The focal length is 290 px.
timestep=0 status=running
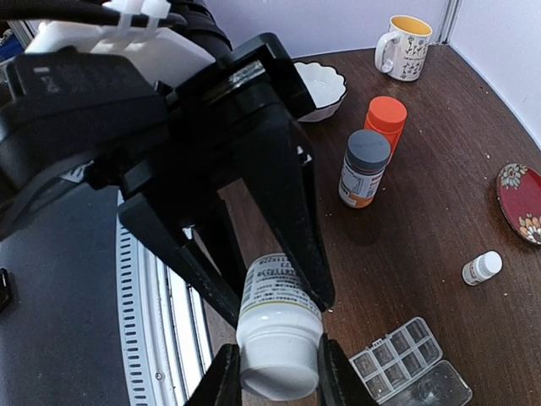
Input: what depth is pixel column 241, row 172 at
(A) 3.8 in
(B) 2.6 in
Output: (A) 3.8 in
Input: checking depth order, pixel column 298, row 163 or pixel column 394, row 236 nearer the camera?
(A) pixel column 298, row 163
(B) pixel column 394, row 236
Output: (A) pixel column 298, row 163
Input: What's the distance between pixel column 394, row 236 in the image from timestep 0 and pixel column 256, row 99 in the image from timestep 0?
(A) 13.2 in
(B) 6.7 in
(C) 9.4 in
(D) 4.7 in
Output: (A) 13.2 in
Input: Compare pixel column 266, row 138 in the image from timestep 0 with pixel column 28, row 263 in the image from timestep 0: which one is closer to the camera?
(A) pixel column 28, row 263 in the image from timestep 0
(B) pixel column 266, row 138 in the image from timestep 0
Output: (B) pixel column 266, row 138 in the image from timestep 0
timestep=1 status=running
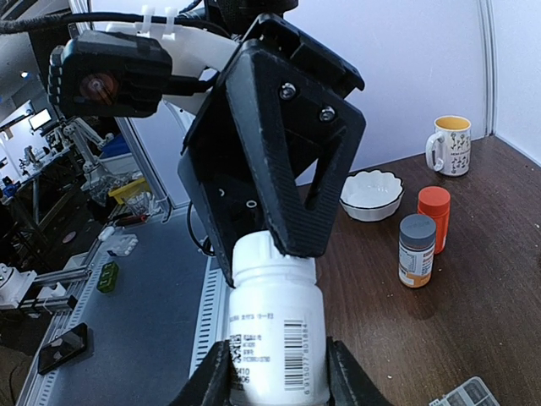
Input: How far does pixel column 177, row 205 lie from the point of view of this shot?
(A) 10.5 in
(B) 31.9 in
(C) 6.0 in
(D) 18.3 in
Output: (B) 31.9 in
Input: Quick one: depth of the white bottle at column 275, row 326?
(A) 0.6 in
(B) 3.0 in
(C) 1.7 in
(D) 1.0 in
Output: (B) 3.0 in
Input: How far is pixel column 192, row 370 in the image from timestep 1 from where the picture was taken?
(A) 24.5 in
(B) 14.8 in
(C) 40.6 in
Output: (B) 14.8 in
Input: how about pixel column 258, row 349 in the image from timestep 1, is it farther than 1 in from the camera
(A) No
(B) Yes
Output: (B) Yes
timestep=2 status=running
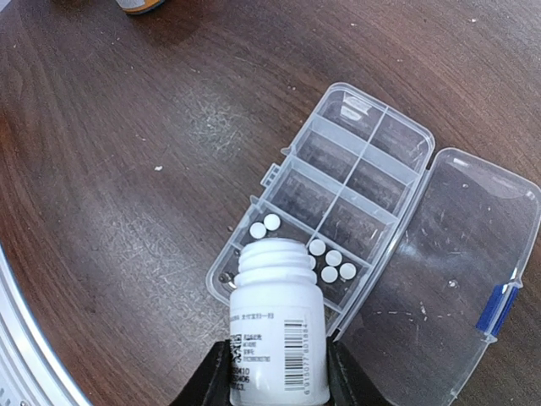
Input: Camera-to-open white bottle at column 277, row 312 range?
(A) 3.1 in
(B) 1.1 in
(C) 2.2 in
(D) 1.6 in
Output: (A) 3.1 in
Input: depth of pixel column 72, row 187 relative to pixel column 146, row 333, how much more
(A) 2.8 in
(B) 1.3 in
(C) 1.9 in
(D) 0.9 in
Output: (D) 0.9 in
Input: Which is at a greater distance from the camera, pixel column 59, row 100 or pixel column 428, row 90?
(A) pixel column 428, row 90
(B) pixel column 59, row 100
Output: (B) pixel column 59, row 100
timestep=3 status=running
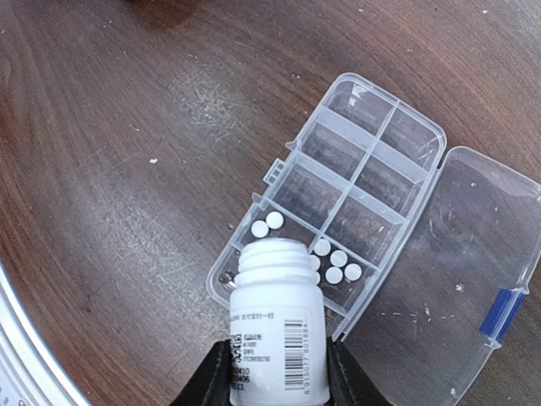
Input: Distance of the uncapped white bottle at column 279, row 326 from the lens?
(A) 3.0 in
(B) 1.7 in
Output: (A) 3.0 in
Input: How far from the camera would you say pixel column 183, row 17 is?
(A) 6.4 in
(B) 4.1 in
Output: (A) 6.4 in
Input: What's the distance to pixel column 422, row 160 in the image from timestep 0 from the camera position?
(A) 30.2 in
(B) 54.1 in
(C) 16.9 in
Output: (C) 16.9 in
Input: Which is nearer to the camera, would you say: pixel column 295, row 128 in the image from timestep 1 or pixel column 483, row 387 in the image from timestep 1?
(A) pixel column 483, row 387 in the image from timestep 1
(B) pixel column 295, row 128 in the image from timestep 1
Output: (B) pixel column 295, row 128 in the image from timestep 1
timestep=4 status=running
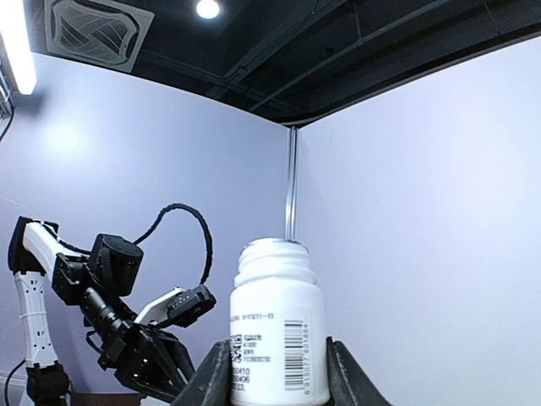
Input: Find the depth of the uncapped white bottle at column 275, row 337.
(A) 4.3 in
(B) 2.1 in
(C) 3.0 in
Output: (C) 3.0 in
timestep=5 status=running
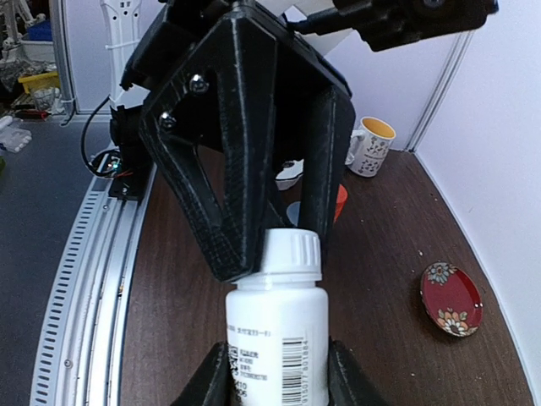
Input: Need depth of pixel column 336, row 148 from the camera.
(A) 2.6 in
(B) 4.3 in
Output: (B) 4.3 in
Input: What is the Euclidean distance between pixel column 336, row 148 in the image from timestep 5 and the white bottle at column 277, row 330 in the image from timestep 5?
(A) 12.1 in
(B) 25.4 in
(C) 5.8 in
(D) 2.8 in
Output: (D) 2.8 in
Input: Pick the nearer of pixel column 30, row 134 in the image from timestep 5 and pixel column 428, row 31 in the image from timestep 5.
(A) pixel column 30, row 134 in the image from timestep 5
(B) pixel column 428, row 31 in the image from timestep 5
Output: (B) pixel column 428, row 31 in the image from timestep 5
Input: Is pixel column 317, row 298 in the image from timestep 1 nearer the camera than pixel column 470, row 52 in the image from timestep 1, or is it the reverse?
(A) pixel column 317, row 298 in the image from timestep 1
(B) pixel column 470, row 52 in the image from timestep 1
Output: (A) pixel column 317, row 298 in the image from timestep 1
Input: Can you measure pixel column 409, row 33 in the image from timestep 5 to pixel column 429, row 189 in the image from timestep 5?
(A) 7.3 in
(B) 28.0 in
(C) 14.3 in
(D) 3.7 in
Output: (B) 28.0 in
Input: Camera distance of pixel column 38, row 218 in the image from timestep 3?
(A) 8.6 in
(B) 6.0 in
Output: (B) 6.0 in
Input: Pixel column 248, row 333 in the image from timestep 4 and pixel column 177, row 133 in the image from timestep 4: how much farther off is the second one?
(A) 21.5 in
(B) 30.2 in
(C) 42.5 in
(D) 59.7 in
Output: (B) 30.2 in
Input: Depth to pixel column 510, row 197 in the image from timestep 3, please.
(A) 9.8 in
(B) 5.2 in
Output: (B) 5.2 in
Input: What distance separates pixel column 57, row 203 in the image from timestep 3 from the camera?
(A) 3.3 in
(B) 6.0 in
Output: (B) 6.0 in
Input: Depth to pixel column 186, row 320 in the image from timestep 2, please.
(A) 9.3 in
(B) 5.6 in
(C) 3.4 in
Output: (B) 5.6 in
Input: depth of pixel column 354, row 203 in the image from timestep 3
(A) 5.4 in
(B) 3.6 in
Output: (A) 5.4 in
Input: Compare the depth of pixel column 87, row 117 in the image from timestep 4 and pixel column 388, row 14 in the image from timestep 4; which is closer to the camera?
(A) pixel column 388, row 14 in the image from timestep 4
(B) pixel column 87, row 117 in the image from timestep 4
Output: (B) pixel column 87, row 117 in the image from timestep 4
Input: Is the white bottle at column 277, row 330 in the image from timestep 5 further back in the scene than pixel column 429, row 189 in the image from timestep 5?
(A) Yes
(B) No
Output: (B) No
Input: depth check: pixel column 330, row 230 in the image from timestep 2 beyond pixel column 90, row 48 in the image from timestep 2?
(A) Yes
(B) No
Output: (B) No
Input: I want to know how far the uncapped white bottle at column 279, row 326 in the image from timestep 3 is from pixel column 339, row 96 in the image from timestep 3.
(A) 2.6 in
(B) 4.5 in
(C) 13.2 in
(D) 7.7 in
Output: (B) 4.5 in
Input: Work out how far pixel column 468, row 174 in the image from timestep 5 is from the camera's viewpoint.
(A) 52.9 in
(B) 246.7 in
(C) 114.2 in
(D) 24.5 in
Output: (D) 24.5 in
